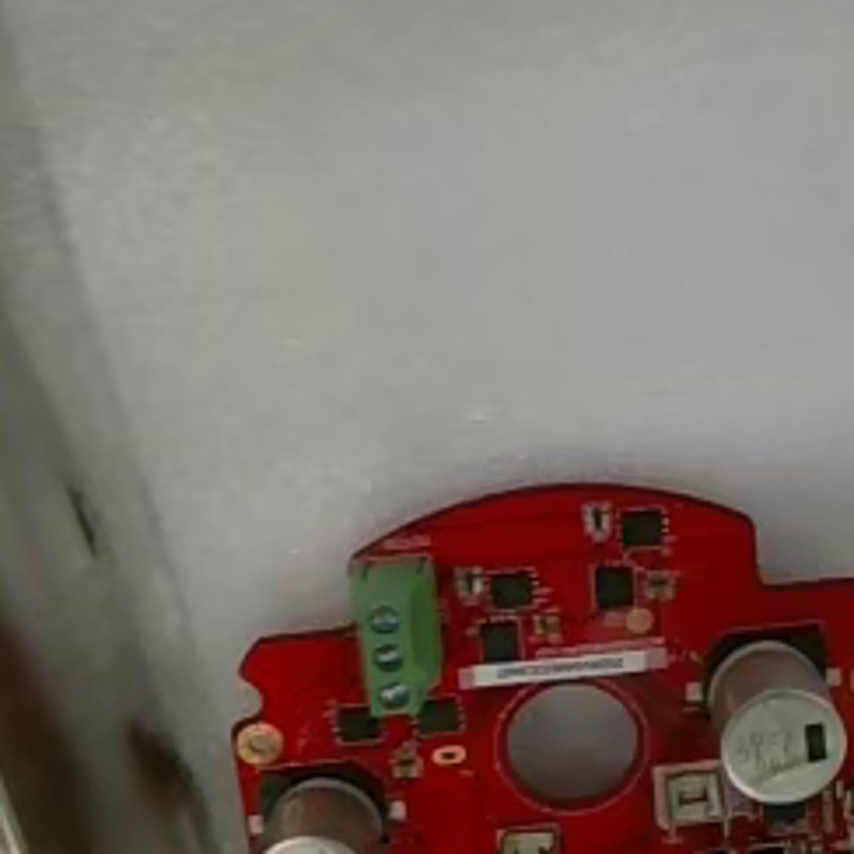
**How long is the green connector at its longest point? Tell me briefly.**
My estimate is 2.0 cm.

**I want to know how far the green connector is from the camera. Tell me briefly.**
Somewhere near 17.7 cm.

